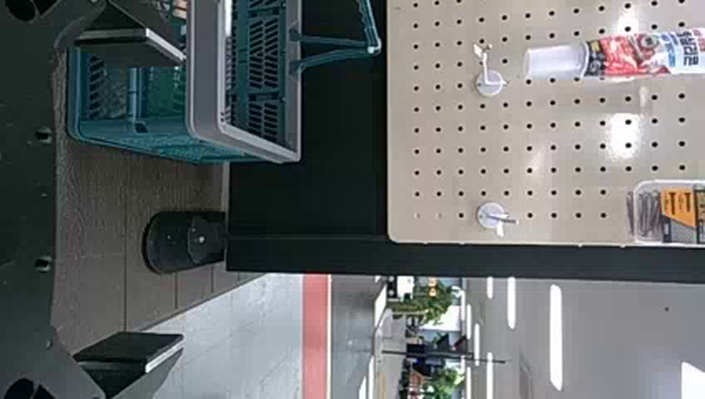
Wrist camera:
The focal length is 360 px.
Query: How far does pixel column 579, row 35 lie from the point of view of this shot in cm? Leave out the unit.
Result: 45.5
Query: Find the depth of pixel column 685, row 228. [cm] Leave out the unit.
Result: 35.0
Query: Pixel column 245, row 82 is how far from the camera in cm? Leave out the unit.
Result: 48.4
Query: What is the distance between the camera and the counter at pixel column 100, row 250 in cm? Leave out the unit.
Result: 34.9
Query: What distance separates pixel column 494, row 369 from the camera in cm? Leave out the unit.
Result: 401.3
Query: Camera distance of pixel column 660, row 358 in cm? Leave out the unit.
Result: 221.3
